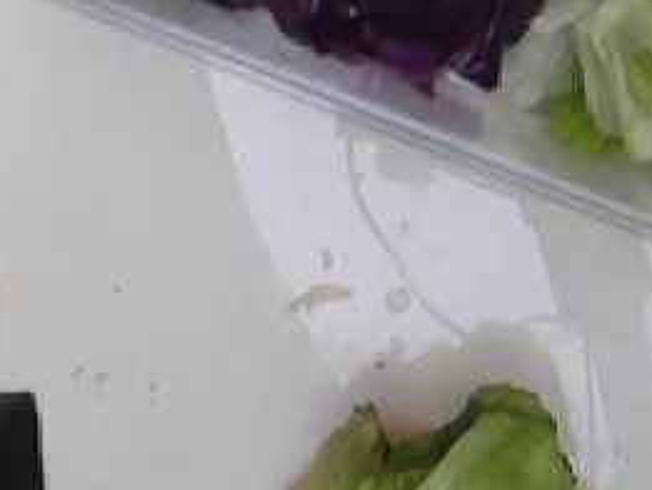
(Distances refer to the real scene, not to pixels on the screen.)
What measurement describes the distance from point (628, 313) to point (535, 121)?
51mm

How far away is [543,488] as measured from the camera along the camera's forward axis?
25.9 centimetres

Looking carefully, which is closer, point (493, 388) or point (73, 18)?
point (493, 388)

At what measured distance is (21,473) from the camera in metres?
0.115

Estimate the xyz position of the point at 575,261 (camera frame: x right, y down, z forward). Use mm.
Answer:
(57, 4, 277)

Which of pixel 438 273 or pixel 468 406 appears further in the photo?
pixel 438 273

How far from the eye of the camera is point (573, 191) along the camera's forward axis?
10.57 inches

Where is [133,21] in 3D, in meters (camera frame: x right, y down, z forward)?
(-0.044, -0.051, 0.278)

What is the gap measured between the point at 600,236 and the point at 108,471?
0.435ft

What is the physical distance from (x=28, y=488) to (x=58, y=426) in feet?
0.641

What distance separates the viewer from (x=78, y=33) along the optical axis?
28.5cm

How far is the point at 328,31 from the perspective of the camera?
246 millimetres

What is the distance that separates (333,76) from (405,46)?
0.081 feet

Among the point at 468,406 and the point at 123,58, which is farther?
the point at 123,58

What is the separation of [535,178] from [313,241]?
0.054 m

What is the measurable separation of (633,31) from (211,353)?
12.7cm

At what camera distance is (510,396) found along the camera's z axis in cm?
26.5

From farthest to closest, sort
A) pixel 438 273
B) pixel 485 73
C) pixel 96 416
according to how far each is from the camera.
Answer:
pixel 96 416
pixel 438 273
pixel 485 73

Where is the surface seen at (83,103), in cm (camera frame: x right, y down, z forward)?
(-5.7, -3.3, 28.9)

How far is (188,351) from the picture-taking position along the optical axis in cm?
29.7

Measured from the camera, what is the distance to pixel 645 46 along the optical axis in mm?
234

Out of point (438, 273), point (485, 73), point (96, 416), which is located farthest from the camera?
point (96, 416)

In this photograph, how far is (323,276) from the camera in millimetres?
288
